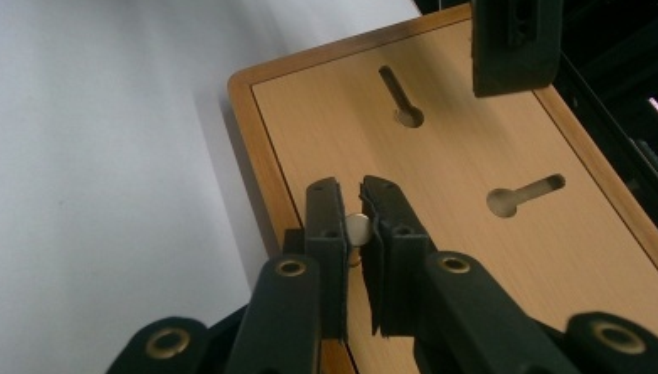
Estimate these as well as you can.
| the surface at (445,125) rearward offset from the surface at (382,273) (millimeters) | 62 |
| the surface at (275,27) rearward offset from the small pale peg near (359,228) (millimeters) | 134 |
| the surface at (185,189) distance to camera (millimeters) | 125 |
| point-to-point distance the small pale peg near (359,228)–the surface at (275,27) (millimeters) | 174 |
